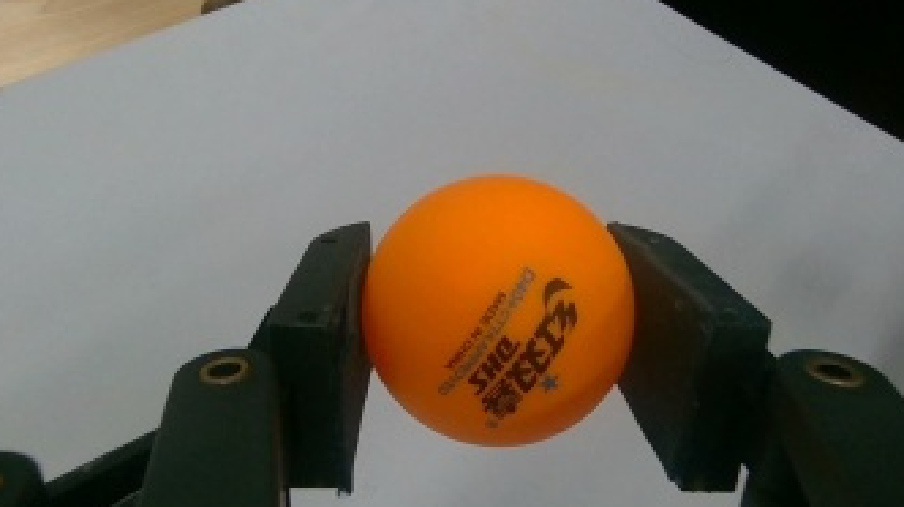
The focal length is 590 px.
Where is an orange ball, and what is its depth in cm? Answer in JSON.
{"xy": [496, 287], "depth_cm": 8.1}
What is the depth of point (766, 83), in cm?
39.7
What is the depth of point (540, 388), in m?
0.08
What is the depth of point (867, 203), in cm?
34.3
